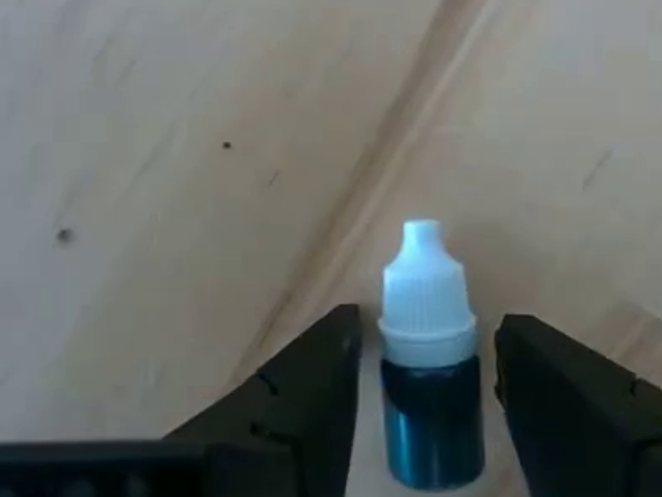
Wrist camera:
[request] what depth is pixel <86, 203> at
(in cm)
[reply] 9.8 cm
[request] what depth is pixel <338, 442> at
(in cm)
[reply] 8.2 cm
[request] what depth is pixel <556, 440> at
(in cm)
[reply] 7.6 cm
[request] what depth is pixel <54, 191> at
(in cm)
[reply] 9.8 cm
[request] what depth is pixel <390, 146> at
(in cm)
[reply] 9.6 cm
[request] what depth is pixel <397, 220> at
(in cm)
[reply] 9.9 cm
